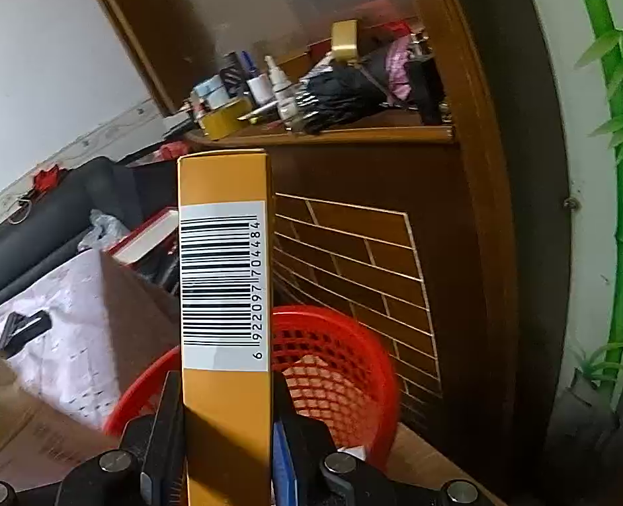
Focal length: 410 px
Input: Which is closer to where the photo was taken from, point x=53, y=60 or point x=433, y=178?
Output: Point x=433, y=178, by the look of it.
Input: Is point x=385, y=308 nearer the camera than point x=55, y=49, or is it the reverse?
Output: Point x=385, y=308 is the nearer one.
Input: what depth is point x=263, y=69 at
In inches, please.
Output: 34.1 inches from the camera.
Input: which one closer to camera, point x=200, y=328 or point x=359, y=10?
Output: Point x=200, y=328.
